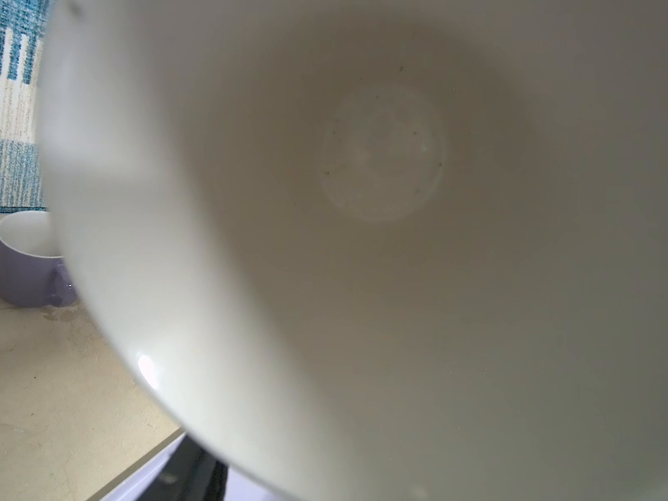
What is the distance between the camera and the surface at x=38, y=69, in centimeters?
33.8 centimeters
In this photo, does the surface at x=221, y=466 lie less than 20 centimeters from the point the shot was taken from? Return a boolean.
true
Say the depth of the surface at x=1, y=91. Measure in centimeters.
32.1 centimeters
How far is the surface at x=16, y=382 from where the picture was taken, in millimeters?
257 millimeters
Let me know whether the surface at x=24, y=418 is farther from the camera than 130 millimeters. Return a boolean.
true
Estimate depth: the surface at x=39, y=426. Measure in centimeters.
24.8 centimeters
